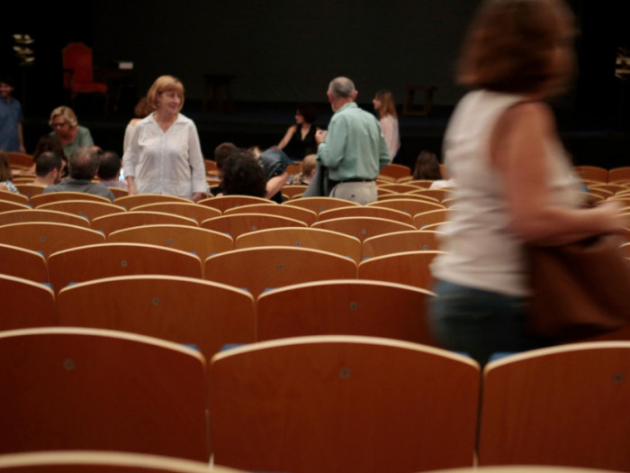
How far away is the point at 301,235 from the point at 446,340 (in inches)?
63.3

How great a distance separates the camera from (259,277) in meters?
2.91

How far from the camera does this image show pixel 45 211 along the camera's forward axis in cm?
393

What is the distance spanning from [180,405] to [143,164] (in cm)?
412

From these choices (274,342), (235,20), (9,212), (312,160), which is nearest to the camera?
(274,342)

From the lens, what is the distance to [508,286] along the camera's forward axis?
5.88ft

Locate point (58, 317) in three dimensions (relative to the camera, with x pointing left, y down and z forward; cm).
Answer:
(68, 22, 229)

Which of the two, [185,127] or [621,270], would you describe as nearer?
[621,270]

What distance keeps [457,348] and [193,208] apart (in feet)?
9.29

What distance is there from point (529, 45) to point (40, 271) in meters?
1.87

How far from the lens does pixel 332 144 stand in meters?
5.53

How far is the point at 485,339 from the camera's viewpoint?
5.98 feet

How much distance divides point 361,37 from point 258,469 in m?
16.5

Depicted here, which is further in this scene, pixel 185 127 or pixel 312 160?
pixel 312 160

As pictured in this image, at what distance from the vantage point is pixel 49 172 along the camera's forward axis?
5.94 m

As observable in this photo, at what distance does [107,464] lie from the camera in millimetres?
1042

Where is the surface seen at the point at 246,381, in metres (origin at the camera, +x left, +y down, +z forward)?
(0.13, 0.27, 1.59)

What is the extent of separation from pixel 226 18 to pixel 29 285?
16076 millimetres

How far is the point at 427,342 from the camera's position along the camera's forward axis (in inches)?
88.5

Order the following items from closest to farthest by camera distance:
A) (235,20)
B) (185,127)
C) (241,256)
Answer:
(241,256) → (185,127) → (235,20)

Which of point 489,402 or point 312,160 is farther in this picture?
point 312,160

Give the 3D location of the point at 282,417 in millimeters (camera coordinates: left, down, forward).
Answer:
(62, 345, 1617)

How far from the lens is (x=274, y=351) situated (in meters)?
1.55
